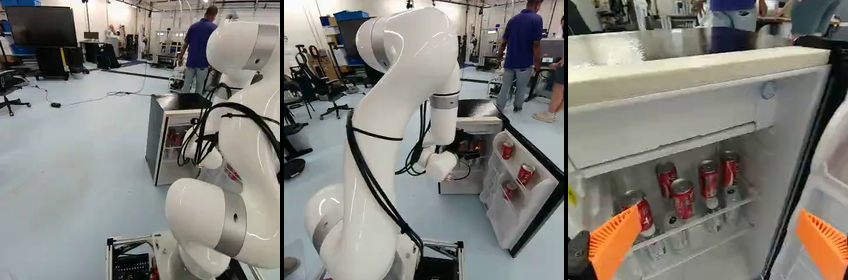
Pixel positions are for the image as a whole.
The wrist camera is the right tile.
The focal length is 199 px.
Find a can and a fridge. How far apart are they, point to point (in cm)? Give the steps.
Can: pixel (682, 199), depth ~ 49.3 cm
Fridge: pixel (655, 78), depth ~ 20.3 cm
Gap in the image plane ~ 17.1 cm
Depth gap = 49.3 - 20.3 = 29.0 cm
Distance = sqrt(gap in the image plane**2 + depth gap**2) = sqrt(17.1**2 + 29.0**2) = 33.7 cm
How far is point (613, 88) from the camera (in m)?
0.191
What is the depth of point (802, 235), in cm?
17.5
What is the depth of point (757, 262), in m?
0.780
